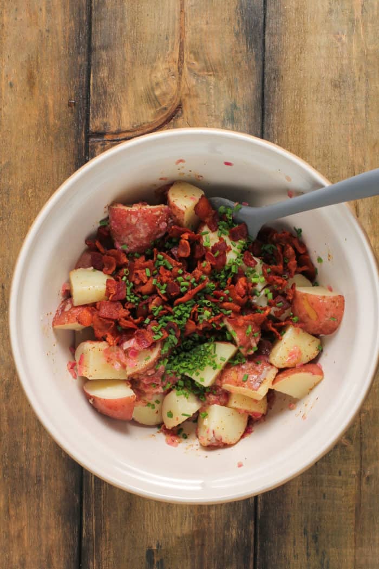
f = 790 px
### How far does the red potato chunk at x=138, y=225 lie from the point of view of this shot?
Maybe 58.8 cm.

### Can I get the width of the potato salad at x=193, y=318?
Probably around 20.6 cm.

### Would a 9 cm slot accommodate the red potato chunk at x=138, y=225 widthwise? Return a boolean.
true

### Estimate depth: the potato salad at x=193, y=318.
The potato salad at x=193, y=318 sits about 58.9 cm away.

